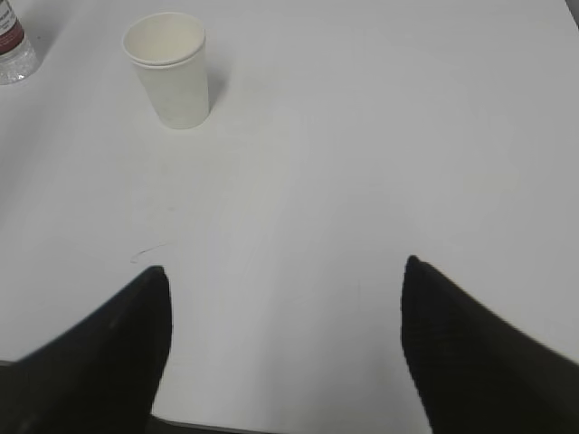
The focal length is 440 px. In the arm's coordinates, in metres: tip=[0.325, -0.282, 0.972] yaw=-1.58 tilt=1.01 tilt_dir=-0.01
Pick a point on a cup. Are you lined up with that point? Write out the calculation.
Cup: pixel (164, 44)
Going straight down, the gripper lands at: (283, 411)
Error right in the image ≈ -0.109 m
Error up in the image ≈ 0.310 m
Image right, in the arm's axes = (cos(yaw), sin(yaw)) = (cos(-1.58), sin(-1.58)) = (-0.009, -1.000)
Image up, in the arm's axes = (-sin(yaw), cos(yaw)) = (1.000, -0.009)
Move = error right × image right + error up × image up = -0.109 × (-0.009, -1.000) + 0.310 × (1.000, -0.009) = (0.311, 0.106) m
Target = tip + move = (0.325, -0.282) + (0.311, 0.106) = (0.636, -0.176) m
Length of the move = √(0.311² + 0.106²) = 0.329 m
Lined up (within 0.02 m)? 0.329 ≥ 0.02, so no
